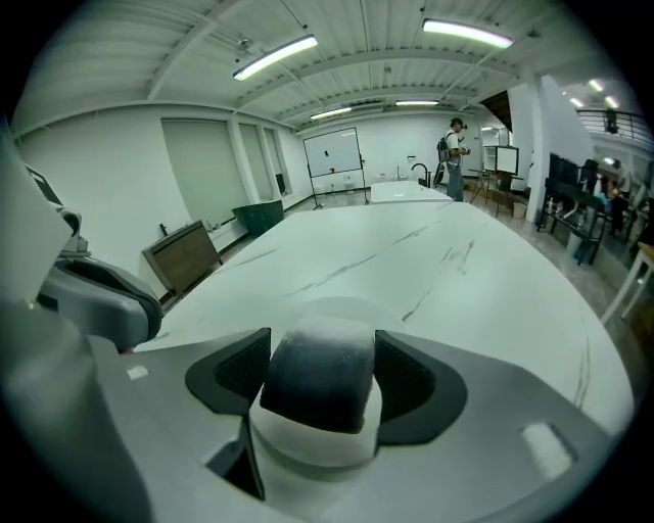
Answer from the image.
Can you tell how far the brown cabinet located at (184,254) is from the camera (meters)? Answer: The camera sees the brown cabinet located at (184,254) at a depth of 1.522 m.
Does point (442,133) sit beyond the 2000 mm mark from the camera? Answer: yes
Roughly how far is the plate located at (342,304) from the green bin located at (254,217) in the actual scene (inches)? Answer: Measured in 3D, the distance from the plate located at (342,304) to the green bin located at (254,217) is 120.1 in.
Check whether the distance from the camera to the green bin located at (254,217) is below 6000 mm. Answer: yes
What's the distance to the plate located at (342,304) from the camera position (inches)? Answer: The distance from the camera to the plate located at (342,304) is 7.7 in.
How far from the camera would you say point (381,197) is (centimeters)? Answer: From where the picture was taken, point (381,197) is about 154.7 cm away.
